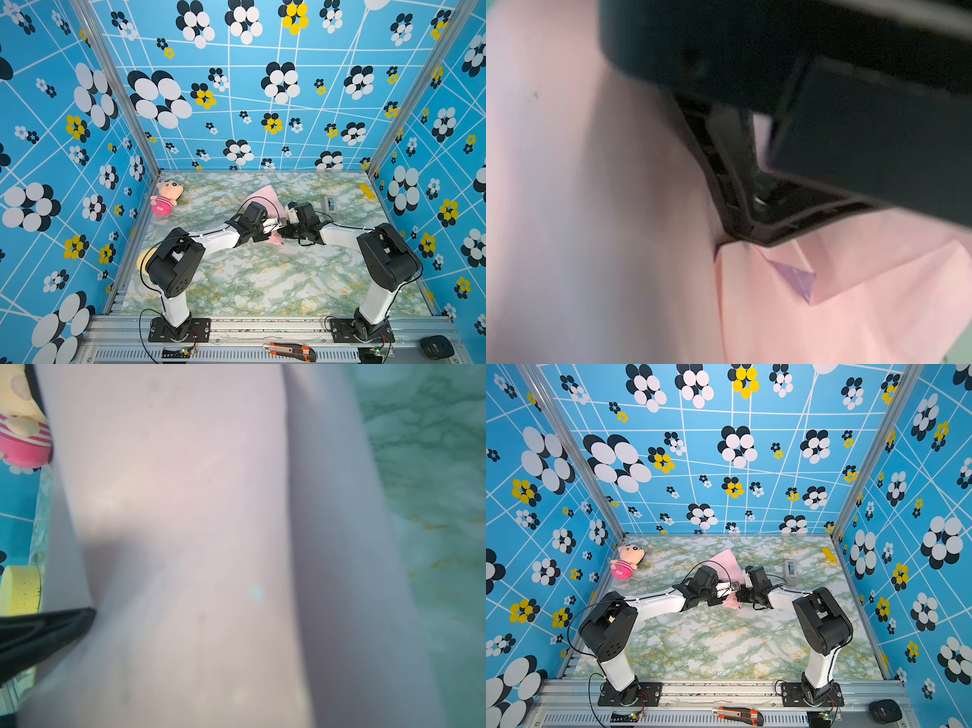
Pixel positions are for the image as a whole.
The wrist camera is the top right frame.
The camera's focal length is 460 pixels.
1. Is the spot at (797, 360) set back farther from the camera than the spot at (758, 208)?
yes
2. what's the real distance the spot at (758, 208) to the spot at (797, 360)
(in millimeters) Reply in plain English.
Approximately 58 millimeters.
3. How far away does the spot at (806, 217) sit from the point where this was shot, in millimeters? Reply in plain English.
Its depth is about 115 millimeters.
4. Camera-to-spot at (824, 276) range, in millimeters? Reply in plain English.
Looks like 148 millimeters.
